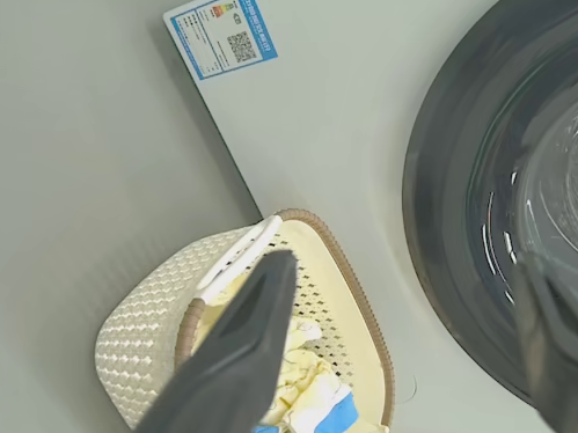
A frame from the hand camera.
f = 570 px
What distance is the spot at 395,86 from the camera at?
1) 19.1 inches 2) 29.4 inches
1
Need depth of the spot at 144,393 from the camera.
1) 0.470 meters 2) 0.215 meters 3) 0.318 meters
1
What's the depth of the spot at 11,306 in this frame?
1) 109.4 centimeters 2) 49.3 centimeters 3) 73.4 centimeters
2
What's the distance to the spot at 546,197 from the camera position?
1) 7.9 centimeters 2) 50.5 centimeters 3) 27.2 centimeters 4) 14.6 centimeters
2
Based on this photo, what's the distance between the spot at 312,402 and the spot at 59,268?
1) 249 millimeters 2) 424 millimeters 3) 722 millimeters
1
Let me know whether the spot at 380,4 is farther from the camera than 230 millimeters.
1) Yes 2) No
1
